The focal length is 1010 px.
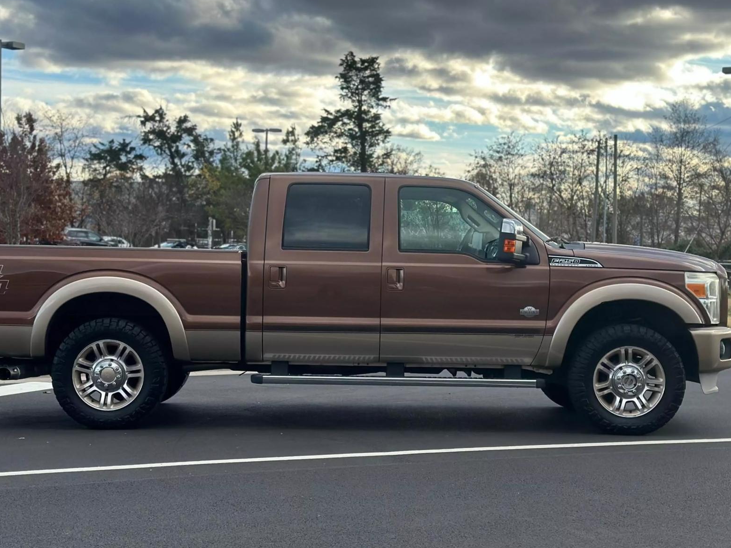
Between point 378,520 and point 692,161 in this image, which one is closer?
point 378,520

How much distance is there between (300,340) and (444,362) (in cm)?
123

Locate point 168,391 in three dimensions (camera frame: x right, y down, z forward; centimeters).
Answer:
(-190, 113, 973)

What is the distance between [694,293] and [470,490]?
3.21m

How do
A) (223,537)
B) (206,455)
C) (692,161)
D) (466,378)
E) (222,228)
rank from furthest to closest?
1. (222,228)
2. (692,161)
3. (466,378)
4. (206,455)
5. (223,537)

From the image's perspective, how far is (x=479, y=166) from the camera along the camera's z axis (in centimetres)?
4846

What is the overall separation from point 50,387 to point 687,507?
7.36 metres

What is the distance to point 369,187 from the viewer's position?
28.8ft

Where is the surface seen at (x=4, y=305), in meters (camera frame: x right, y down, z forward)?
(-3.04, 0.27, 8.48)

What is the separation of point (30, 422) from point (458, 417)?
392 centimetres

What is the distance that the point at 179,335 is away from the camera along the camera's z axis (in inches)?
333

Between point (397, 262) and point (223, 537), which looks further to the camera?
point (397, 262)

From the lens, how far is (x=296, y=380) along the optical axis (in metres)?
8.53

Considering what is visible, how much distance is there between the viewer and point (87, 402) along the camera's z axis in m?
8.53

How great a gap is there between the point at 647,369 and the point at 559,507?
2.83m

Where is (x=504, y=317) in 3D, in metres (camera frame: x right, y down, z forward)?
(1.17, 0.36, 8.56)

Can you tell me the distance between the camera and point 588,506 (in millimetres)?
6220

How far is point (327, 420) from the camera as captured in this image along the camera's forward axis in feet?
30.7

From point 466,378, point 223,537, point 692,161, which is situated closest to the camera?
point 223,537

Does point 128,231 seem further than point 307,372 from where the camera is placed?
Yes

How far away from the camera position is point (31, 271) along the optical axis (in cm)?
849

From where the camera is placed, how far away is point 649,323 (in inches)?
353

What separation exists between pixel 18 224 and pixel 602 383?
24678mm
